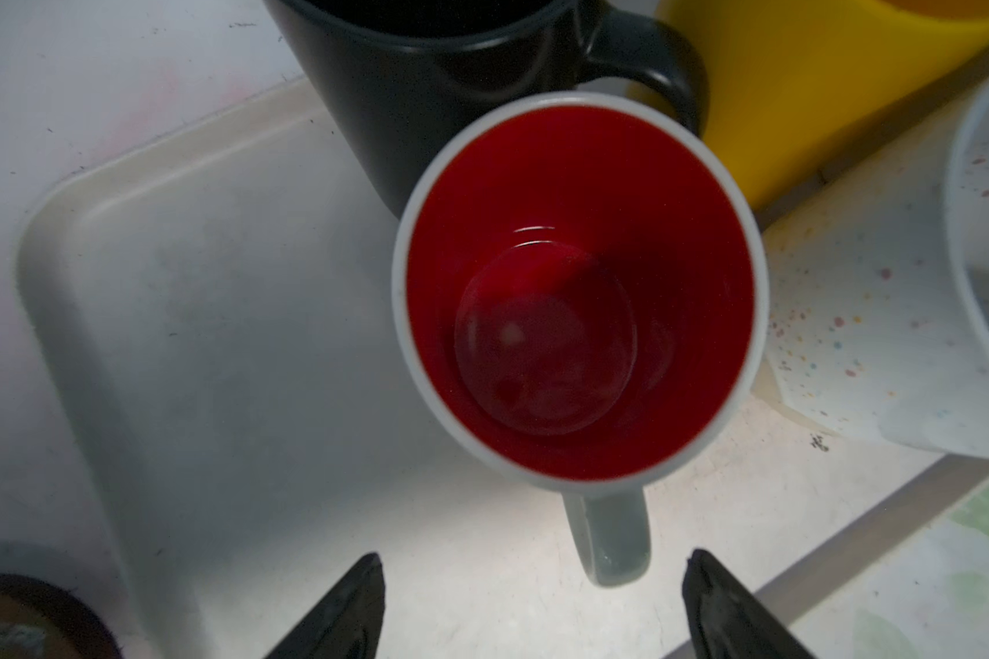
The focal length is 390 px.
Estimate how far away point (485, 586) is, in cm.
15.1
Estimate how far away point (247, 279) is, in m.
0.16
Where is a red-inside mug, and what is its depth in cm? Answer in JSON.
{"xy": [579, 271], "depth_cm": 14.8}
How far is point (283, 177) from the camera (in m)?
0.16
